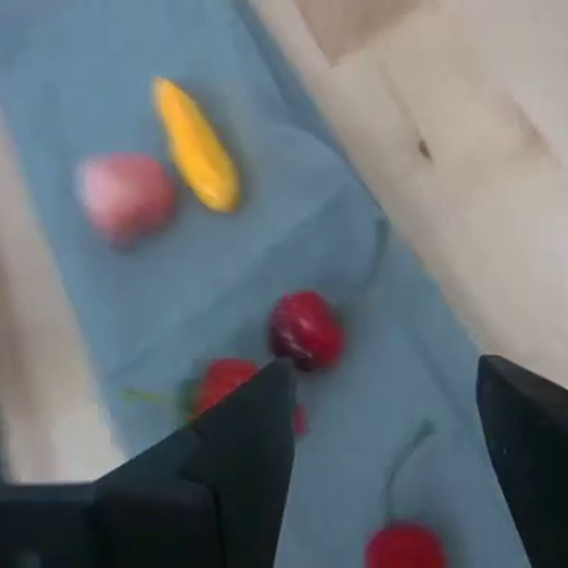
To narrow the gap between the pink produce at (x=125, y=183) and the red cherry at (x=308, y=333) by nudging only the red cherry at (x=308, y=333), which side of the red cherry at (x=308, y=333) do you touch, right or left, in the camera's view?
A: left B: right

B: right

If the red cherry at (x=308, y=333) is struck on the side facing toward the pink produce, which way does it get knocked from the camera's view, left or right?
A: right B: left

A: right

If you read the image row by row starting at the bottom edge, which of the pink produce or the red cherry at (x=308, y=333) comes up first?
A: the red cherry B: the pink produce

A: the red cherry

